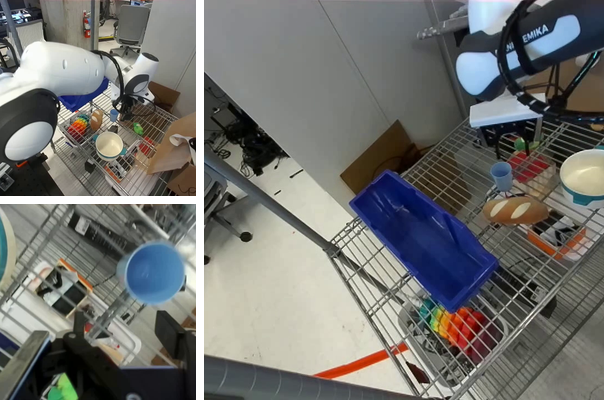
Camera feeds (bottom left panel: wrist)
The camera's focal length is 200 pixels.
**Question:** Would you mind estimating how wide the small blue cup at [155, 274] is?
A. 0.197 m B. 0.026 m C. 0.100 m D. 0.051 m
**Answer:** D.

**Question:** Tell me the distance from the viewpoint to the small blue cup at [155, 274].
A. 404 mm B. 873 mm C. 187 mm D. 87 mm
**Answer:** C.

